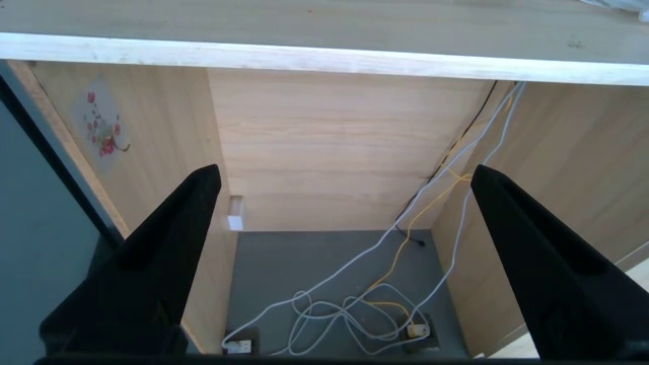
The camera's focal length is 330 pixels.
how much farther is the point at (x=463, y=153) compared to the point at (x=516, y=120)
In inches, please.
7.2

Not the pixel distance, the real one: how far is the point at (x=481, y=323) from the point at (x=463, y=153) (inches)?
21.7

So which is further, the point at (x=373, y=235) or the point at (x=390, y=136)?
point at (x=373, y=235)

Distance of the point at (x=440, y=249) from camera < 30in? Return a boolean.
false

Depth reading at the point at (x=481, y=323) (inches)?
42.4

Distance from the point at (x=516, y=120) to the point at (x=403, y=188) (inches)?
17.1

